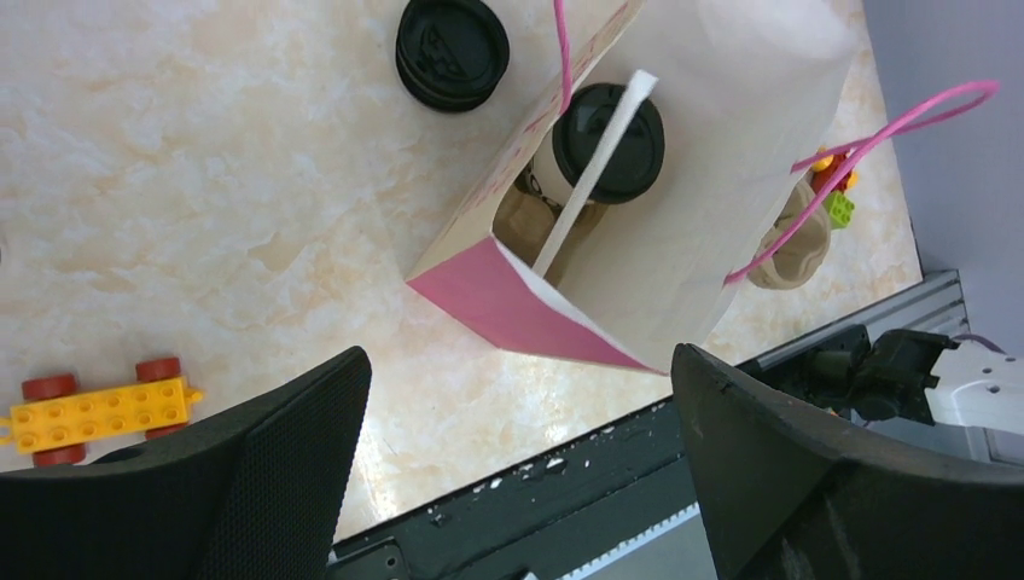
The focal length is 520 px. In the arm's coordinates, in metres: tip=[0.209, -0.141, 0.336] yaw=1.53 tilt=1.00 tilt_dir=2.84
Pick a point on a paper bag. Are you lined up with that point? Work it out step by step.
Paper bag: at (748, 59)
Going straight down, the gripper lands at: (383, 342)
Gap right in the picture ≈ 0.185 m
Gap up in the picture ≈ 0.173 m
Picture right, in the arm's axes = (cos(yaw), sin(yaw)) = (cos(1.53), sin(1.53)) = (0.041, 0.999)
Picture up, in the arm's axes = (-sin(yaw), cos(yaw)) = (-0.999, 0.041)
Move = gap right * picture right + gap up * picture up = 0.185 * (0.041, 0.999) + 0.173 * (-0.999, 0.041) = (-0.165, 0.192) m
Target = tip + move = (0.209, -0.141) + (-0.165, 0.192) = (0.044, 0.051) m
Distance to move = sqrt((-0.165)^2 + 0.192^2) = 0.253 m
Lined up (within 0.02 m)? 0.253 >= 0.02, so no
